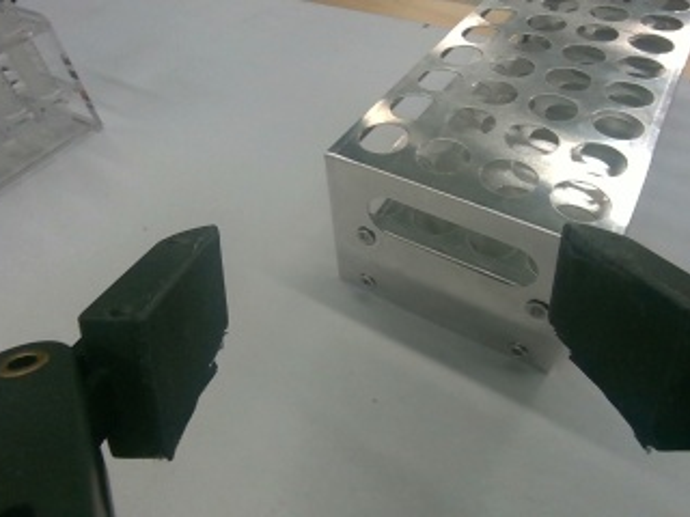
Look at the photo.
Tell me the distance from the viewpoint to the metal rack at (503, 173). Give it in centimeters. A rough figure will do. 15 cm.
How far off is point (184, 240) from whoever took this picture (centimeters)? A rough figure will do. Maybe 9 cm.
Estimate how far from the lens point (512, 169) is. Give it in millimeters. It's about 156 mm away.
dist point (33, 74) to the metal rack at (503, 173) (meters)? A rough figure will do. Close to 0.28 m.
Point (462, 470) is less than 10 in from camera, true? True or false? True
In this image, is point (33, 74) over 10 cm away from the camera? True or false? True
